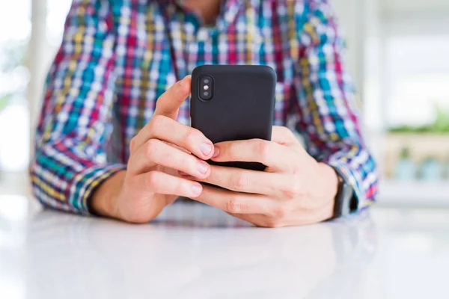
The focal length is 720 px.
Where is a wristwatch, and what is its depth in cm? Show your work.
Location: (344, 198)
Edge pixels: (339, 170), (345, 215)
Apparent size = √((345 - 339)² + (215 - 170)²) = 45 px
Real size ≈ 4.6 cm
Depth = focal length · real size / apparent size = 720 · 4.6 / 45 = 73.6 cm
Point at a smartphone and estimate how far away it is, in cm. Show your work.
Location: (233, 105)
Edge pixels: (217, 65), (260, 170)
Apparent size = √((260 - 217)² + (170 - 65)²) = 113 px
Real size ≈ 9.4 cm
Depth = focal length · real size / apparent size = 720 · 9.4 / 113 = 59.9 cm
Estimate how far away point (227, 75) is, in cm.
59.2
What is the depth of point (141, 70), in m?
0.918
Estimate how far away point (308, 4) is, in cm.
91.2
